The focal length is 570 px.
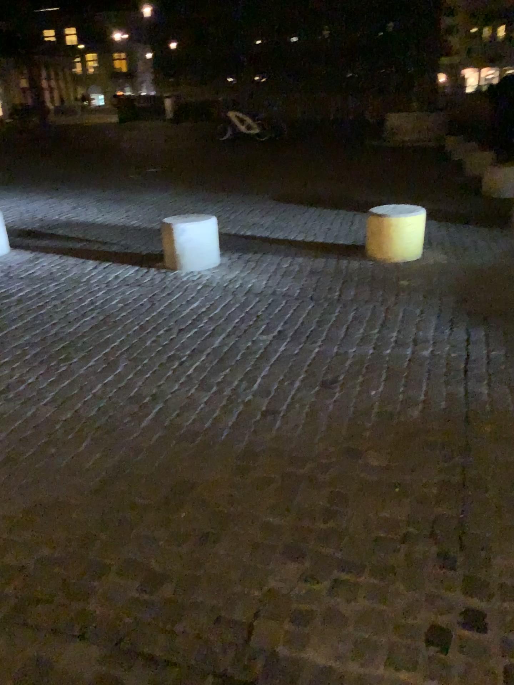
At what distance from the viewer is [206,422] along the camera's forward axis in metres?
2.65

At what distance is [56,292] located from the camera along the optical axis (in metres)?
4.61

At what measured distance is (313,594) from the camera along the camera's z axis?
1735 millimetres

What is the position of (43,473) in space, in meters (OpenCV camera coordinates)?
(-0.87, 0.57, 2.33)

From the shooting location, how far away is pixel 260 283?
15.5 feet

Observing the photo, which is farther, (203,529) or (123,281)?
(123,281)

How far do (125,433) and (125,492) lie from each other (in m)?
0.42

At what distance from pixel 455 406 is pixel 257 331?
139cm

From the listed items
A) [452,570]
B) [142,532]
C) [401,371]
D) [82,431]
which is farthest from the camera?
[401,371]

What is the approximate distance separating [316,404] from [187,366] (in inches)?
32.3

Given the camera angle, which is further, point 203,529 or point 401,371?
point 401,371

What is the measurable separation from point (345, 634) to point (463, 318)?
8.71 ft

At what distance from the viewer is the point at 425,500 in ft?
6.91

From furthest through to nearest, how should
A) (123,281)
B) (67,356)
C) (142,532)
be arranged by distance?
1. (123,281)
2. (67,356)
3. (142,532)

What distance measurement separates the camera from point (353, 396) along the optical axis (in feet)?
9.33

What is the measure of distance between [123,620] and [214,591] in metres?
0.28

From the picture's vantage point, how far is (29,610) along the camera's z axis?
173 centimetres

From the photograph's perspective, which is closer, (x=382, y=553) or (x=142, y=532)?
(x=382, y=553)

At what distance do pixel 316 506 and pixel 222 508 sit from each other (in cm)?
35

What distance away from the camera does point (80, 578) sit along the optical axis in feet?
6.01

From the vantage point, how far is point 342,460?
7.73 feet

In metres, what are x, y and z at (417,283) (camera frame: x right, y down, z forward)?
(1.32, -0.42, 4.63)

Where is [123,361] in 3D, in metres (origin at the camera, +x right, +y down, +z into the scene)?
(-0.77, 0.15, 3.30)
